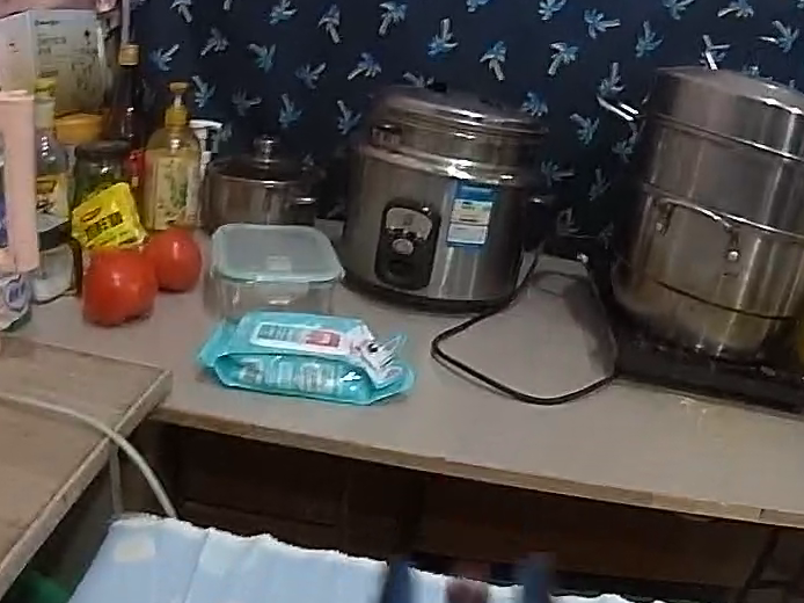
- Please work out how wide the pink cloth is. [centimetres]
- Not in the image.
